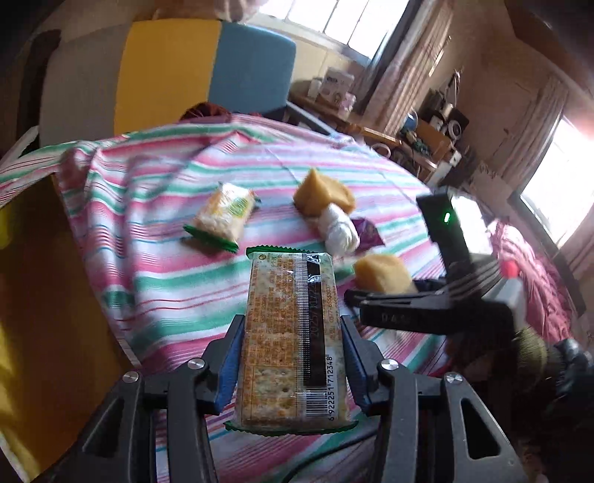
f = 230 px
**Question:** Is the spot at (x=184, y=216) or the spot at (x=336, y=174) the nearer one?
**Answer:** the spot at (x=184, y=216)

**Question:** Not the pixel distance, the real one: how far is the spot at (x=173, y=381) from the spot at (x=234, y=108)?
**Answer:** 996 millimeters

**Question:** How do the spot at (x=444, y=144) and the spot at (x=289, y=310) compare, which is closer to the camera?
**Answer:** the spot at (x=289, y=310)

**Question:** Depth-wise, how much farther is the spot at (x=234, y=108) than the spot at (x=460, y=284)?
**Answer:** 642 millimeters

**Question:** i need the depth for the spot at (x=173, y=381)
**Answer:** 63 millimeters

